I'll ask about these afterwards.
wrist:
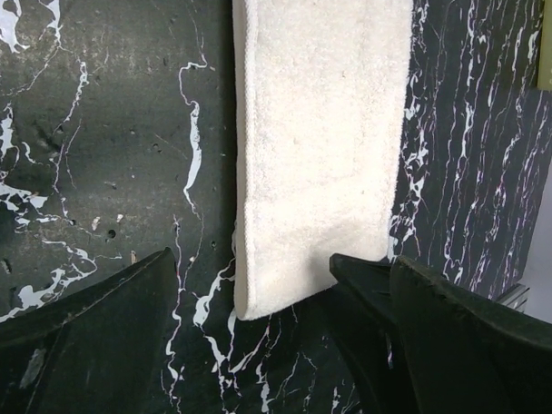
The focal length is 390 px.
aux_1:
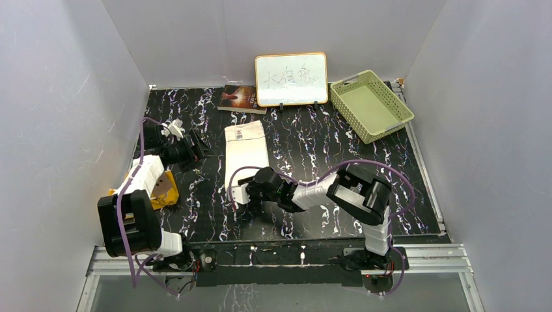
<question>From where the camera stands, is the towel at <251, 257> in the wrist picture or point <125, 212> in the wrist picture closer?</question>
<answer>point <125, 212> in the wrist picture</answer>
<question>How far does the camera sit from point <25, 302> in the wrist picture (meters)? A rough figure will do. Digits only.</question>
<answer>0.18</answer>
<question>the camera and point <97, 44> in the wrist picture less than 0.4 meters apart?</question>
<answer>yes</answer>
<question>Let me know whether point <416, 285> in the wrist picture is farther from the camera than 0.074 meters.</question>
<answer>yes</answer>
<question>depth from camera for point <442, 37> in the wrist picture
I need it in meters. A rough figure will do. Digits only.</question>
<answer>0.37</answer>
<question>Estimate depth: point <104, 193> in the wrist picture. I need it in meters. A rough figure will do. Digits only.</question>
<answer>0.19</answer>
